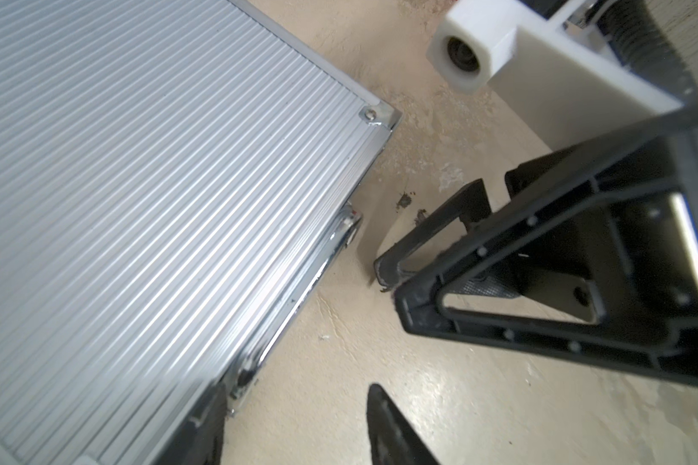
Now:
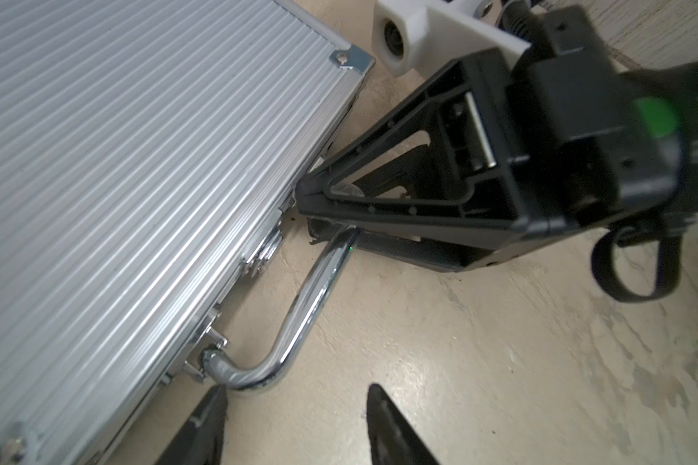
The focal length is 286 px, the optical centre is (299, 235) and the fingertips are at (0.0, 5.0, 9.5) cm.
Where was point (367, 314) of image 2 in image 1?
[386, 326]
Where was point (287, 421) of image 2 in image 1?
[312, 423]
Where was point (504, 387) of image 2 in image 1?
[521, 399]
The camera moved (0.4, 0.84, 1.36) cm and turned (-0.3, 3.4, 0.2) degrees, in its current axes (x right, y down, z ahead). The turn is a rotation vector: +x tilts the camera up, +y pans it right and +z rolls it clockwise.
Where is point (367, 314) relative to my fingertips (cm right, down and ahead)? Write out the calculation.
Same point in image 1: (386, 326)
Lens distortion: small
Corrected for the turn = (386, 326) rotated by (0.3, -3.4, -0.2) degrees = (368, 323)
Parallax in y = 323 - 314 = 9 px, too small to triangulate
Estimated depth ≈ 16.3 cm
Right of the camera ≈ 3.9 cm
Down from the camera ≈ 4.2 cm
From the fingertips = (right, down, depth) - fingertips = (3.9, 4.2, 16.3) - (0.0, 5.0, 9.5) = (3.9, -0.8, 6.8) cm
Between the fingers? no
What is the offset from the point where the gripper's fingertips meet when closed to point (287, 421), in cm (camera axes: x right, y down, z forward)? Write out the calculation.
Same point in image 1: (312, 423)
Lens distortion: small
Corrected for the turn = (312, 423) rotated by (0.3, -3.4, -0.2) degrees = (296, 421)
Parallax in x = 296 - 287 = 9 px, too small to triangulate
Estimated depth ≈ 13.7 cm
Right of the camera ≈ -0.6 cm
Down from the camera ≈ 8.4 cm
From the fingertips = (right, down, depth) - fingertips = (-0.6, 8.4, 13.7) - (0.0, 5.0, 9.5) = (-0.6, 3.4, 4.2) cm
Between the fingers? no
